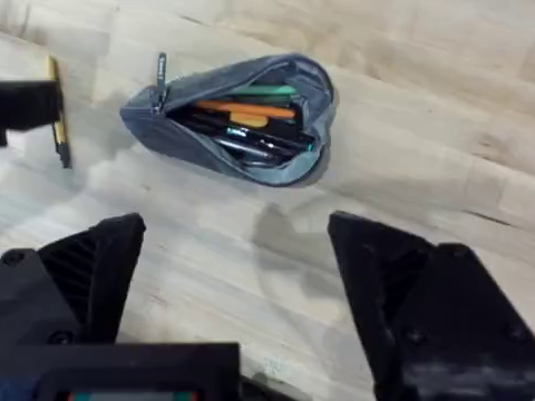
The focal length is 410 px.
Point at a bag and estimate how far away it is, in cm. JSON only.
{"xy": [151, 113], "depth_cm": 40.5}
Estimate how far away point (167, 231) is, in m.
0.502
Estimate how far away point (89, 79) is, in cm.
51.6
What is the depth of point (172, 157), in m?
0.499
